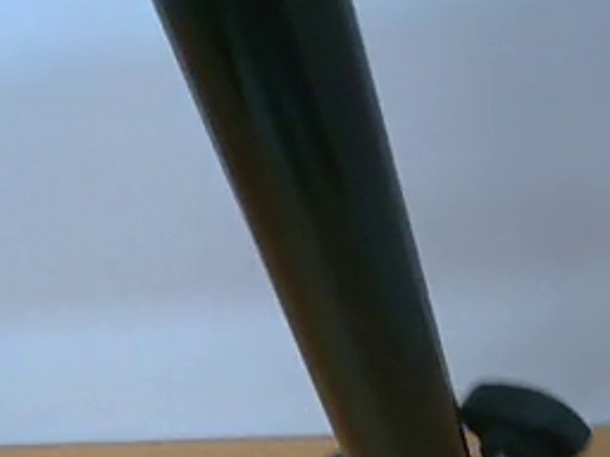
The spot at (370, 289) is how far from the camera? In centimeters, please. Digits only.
11.2

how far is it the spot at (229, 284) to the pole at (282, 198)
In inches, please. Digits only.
13.8

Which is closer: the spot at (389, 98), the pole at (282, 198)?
pole at (282, 198)

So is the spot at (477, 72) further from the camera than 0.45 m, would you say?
no

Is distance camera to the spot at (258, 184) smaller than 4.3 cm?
no

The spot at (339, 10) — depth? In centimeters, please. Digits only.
9.3

